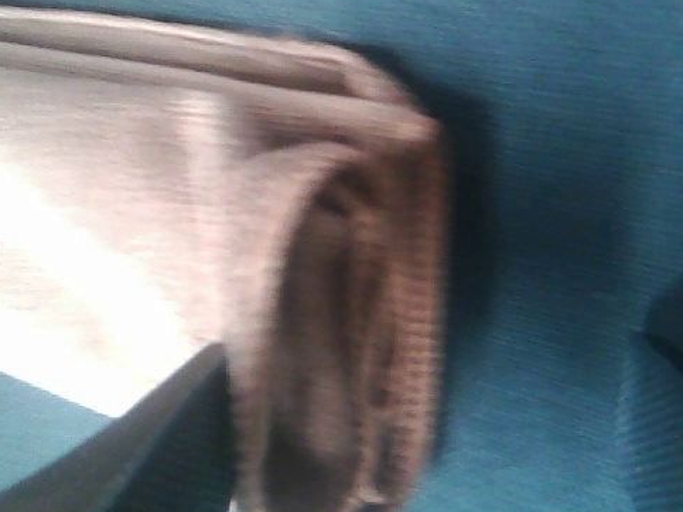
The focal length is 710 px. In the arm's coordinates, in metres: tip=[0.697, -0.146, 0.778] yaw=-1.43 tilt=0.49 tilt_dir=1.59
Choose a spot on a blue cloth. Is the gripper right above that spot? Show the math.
Blue cloth: at (646, 70)
Spot straight below the gripper: (485, 327)
Error right in the image ≈ 0.026 m
Error up in the image ≈ 0.052 m
Image right, in the arm's axes = (cos(yaw), sin(yaw)) = (cos(-1.43), sin(-1.43)) = (0.140, -0.990)
Image up, in the arm's axes = (-sin(yaw), cos(yaw)) = (0.990, 0.140)
Move = error right × image right + error up × image up = 0.026 × (0.140, -0.990) + 0.052 × (0.990, 0.140) = (0.055, -0.018) m
New position = tip + move = (0.697, -0.146) + (0.055, -0.018) = (0.752, -0.164) m
Distance to move = √(0.055² + (-0.018)²) = 0.058 m
Lined up (within 0.02 m)? 0.058 ≥ 0.02, so no
